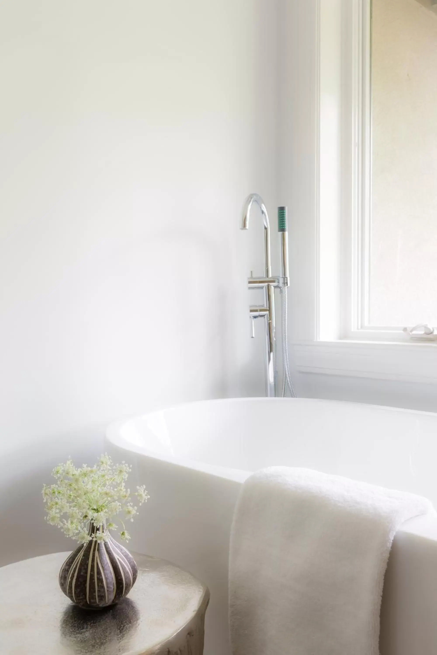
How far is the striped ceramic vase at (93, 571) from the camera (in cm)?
92.9
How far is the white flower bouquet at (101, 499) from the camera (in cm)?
94.7
